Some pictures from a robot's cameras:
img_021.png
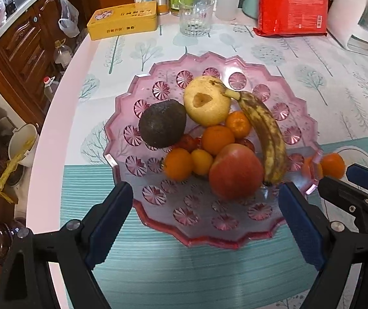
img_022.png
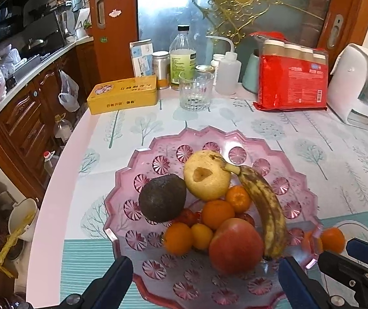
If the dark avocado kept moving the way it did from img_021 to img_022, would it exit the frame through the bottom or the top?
The bottom
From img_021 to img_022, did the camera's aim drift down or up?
Up
